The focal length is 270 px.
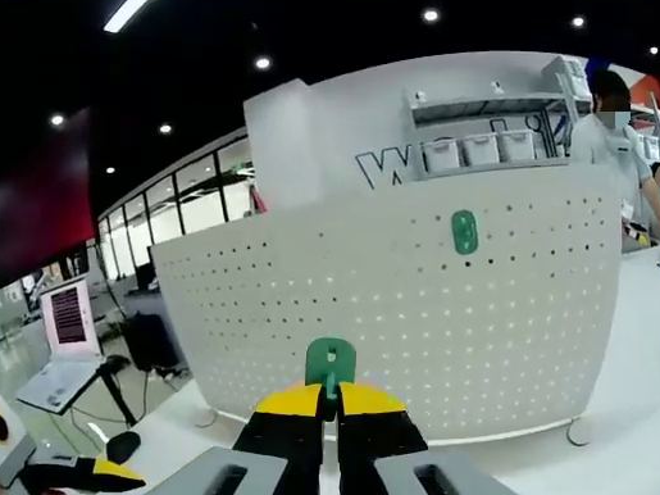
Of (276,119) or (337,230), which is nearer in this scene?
(337,230)

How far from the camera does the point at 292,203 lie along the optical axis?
2697mm

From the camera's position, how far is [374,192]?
27.5 cm

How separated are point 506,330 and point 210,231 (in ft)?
1.326

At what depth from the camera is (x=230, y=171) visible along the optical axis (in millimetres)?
3676

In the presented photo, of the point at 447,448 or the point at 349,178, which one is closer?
the point at 447,448

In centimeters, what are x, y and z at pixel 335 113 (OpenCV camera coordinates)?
(5.4, -142.6, 263.5)

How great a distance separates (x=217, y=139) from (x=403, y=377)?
13.750ft

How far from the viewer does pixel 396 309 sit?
11.50 inches

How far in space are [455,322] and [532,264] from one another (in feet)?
0.356

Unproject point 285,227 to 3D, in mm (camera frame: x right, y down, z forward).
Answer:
(-53, -24, 318)

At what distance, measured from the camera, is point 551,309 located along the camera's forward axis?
0.746 feet

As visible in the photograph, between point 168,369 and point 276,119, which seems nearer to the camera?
point 168,369

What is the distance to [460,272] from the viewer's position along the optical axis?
26.0 cm

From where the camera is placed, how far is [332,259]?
306 millimetres

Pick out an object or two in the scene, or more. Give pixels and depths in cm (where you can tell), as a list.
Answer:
- panel [428, 326]: 28.3 cm
- laptop [69, 326]
- person [613, 135]

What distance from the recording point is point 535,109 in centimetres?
181.5

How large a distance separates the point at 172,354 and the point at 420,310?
2723 mm
